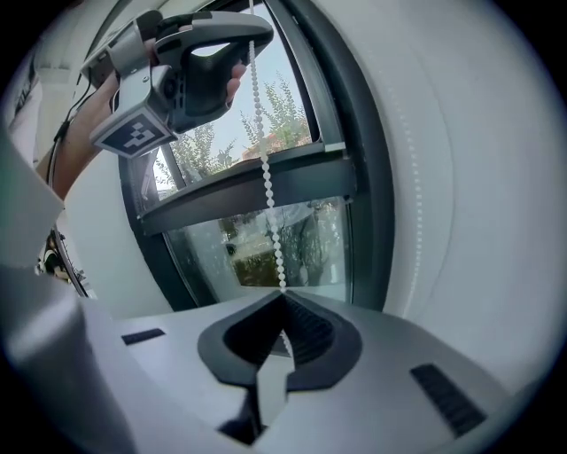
Can you tell me which is farther away, pixel (232, 153) or pixel (304, 188)? pixel (232, 153)
Can you tell me which is farther away, pixel (344, 252) or pixel (185, 180)? pixel (185, 180)
Can you tell me which is farther away, pixel (194, 250) or pixel (224, 159)? pixel (194, 250)
At what distance from the camera does pixel (393, 215) appear in inches? 6.1 inches
I'm wondering how far pixel (232, 153) is from pixel (304, 188). I need it in inches. 14.8 inches
need distance pixel (185, 180) to pixel (393, 215)
I need it in inches. 30.6 inches
